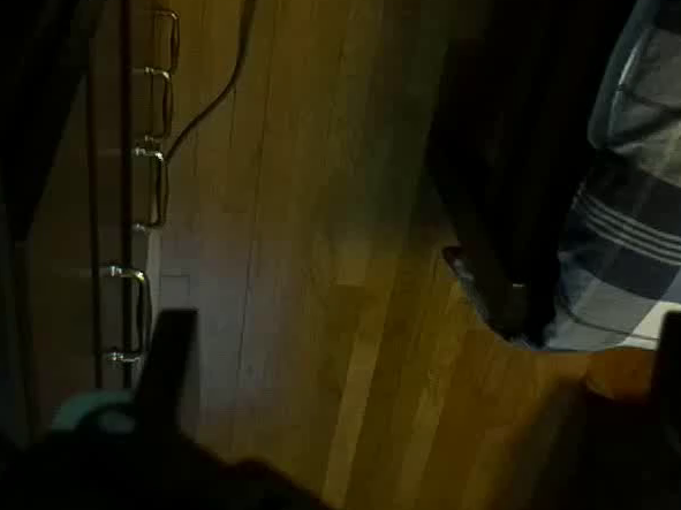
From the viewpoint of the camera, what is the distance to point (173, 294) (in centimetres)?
179.3

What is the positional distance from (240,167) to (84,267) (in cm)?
116.1

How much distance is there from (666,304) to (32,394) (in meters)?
0.927

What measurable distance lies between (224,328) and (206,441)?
36.4cm

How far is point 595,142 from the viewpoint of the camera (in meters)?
1.070

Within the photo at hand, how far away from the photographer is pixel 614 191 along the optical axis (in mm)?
1041

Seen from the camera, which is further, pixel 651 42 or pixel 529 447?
pixel 529 447

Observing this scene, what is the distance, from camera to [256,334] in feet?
6.180

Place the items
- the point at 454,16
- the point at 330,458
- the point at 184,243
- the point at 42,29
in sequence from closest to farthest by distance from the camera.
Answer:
the point at 42,29 → the point at 454,16 → the point at 184,243 → the point at 330,458

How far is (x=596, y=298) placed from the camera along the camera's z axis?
1.118 metres

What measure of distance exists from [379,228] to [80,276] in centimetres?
130.9

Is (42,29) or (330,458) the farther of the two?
(330,458)

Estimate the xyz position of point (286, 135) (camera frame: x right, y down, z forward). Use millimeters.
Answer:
(-106, -229, 1610)

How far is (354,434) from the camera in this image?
2.121m

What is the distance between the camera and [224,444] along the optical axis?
2.072 metres

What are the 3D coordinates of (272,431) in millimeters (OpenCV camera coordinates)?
(-170, 433, 2068)

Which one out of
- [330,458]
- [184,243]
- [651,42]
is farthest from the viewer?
[330,458]

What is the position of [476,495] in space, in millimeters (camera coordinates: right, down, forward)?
(362, 653, 2339)

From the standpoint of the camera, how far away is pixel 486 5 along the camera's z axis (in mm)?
1513

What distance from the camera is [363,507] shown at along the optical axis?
2.294 m

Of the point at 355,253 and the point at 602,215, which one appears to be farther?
the point at 355,253

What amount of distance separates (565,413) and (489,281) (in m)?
0.998

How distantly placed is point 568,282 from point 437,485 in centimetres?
128.1
